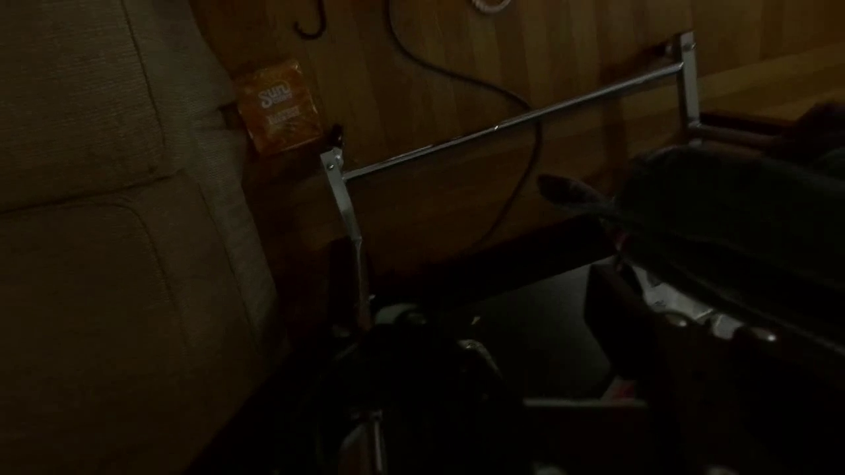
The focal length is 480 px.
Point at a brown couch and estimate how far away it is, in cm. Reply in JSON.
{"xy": [99, 231], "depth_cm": 50.7}
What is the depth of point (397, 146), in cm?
100.5
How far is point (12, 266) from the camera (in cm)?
50.1
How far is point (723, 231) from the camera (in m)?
0.313
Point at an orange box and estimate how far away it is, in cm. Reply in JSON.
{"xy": [278, 108], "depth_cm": 93.5}
